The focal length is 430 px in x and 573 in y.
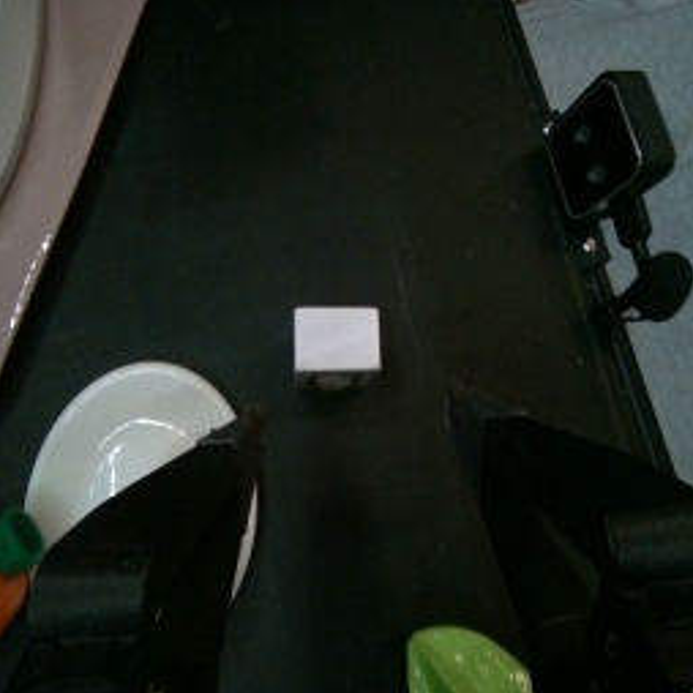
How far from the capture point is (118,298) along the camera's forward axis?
22.2 cm

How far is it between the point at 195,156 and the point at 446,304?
0.503 ft

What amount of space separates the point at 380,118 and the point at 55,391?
20.8 cm

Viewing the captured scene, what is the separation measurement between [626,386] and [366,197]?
171 mm

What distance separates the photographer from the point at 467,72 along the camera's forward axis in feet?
0.871

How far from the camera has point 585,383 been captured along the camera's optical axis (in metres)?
0.242

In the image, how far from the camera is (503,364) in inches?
9.39

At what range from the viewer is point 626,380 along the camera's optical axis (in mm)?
245

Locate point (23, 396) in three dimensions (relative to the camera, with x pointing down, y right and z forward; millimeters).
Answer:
(19, -160, 210)

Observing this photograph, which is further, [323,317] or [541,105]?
[541,105]

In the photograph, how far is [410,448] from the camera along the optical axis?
0.741 feet

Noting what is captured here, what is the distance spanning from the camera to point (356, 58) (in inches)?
10.20

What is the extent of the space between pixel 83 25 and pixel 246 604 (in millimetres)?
253

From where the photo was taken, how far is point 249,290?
23.1 cm

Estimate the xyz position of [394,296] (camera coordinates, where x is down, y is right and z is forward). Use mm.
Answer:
(-21, 27, 238)

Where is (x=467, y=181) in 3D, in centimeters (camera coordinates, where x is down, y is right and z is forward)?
(-7.4, 7.2, 25.4)

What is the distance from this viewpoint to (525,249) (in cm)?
25.1

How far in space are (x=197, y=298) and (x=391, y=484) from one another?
0.126 metres

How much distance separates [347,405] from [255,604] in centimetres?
8.6
